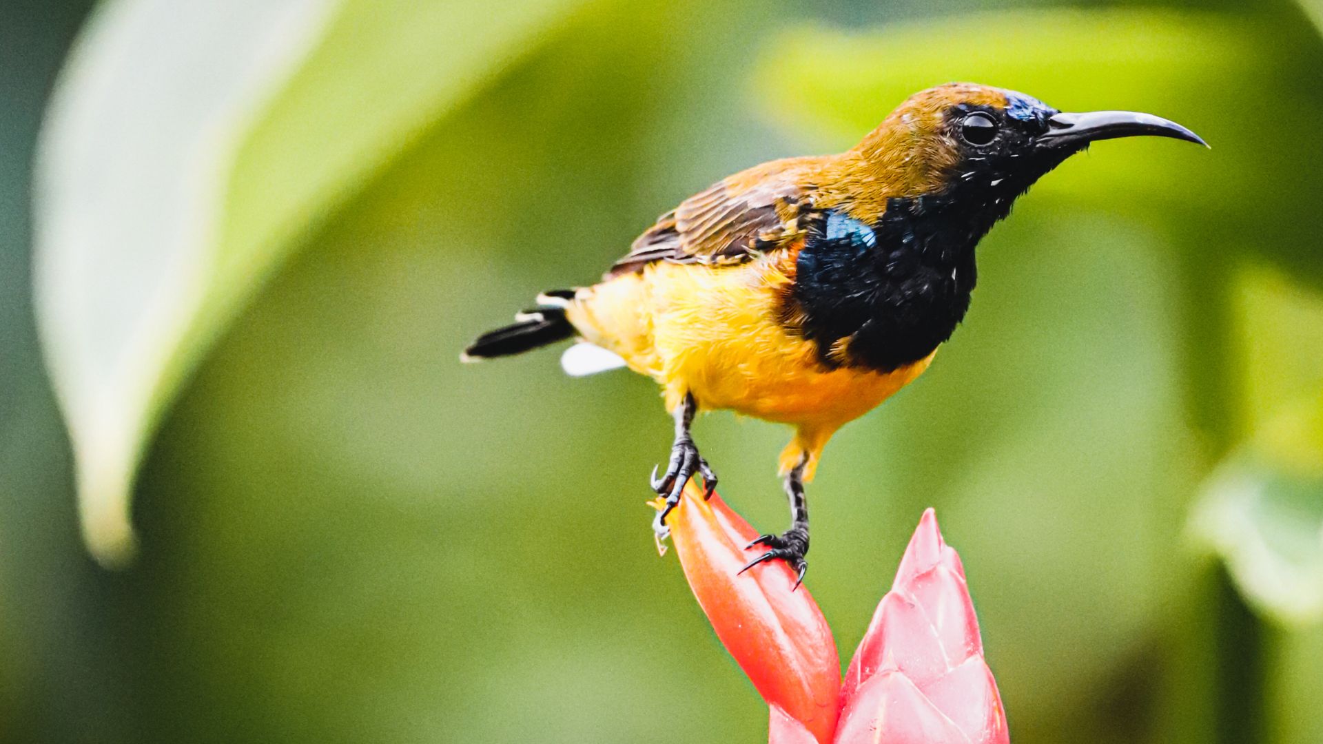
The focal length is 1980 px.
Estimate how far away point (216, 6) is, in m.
0.35
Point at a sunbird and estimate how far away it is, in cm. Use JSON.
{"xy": [815, 280], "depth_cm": 26.7}
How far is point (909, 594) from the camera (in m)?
0.25
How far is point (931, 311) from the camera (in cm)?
25.5
